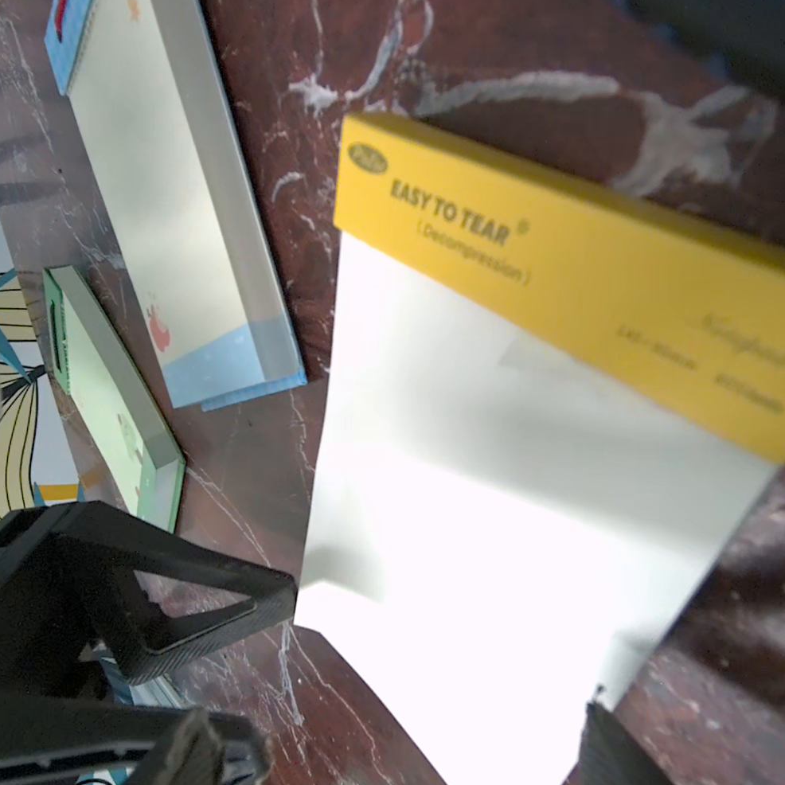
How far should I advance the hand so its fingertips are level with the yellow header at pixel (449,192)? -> 36 mm.
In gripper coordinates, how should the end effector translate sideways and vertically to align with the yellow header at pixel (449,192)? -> Right by 9 mm and up by 80 mm.
